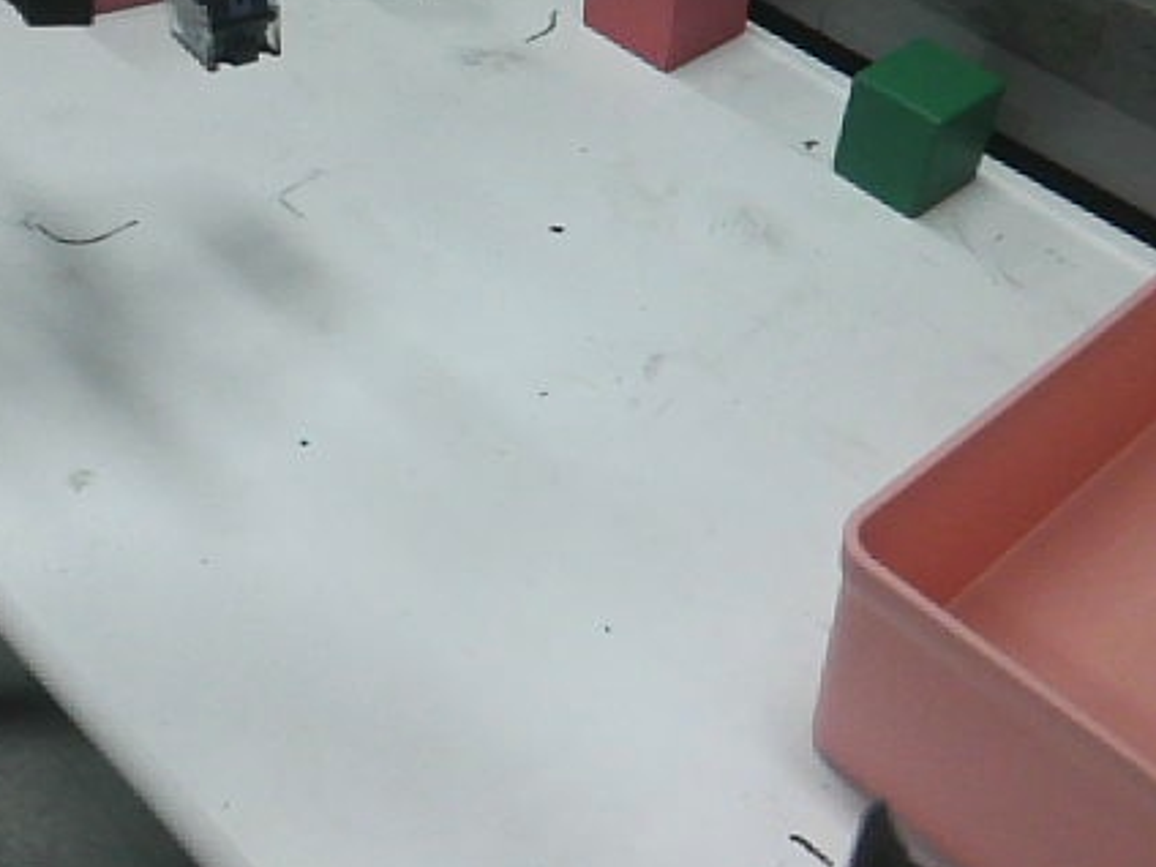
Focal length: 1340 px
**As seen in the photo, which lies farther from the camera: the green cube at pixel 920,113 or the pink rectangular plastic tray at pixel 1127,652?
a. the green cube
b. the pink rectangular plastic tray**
a.

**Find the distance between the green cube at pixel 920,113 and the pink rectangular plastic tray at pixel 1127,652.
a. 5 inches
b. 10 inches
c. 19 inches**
b.

